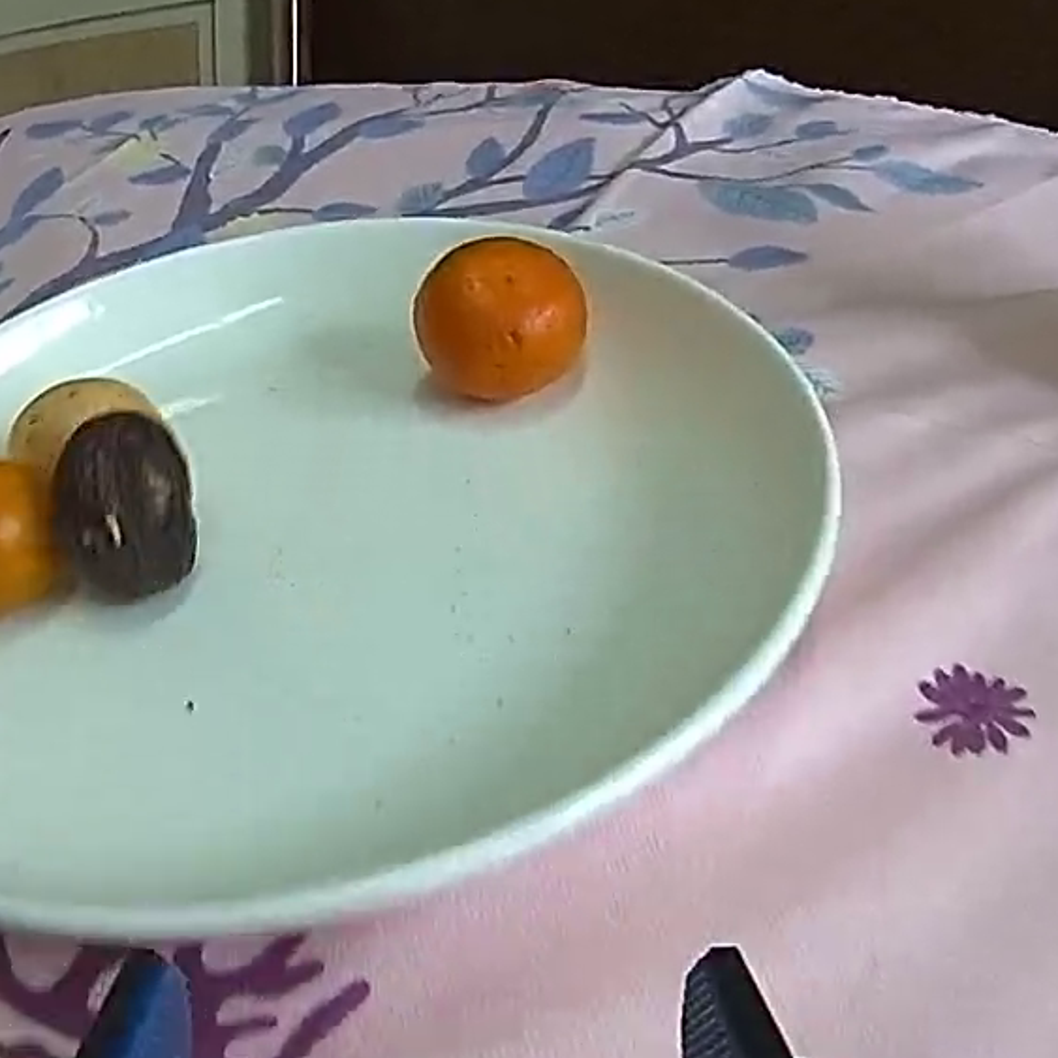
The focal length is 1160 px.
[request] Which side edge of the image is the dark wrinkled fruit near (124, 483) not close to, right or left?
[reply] Right
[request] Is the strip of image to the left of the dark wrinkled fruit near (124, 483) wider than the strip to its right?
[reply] No
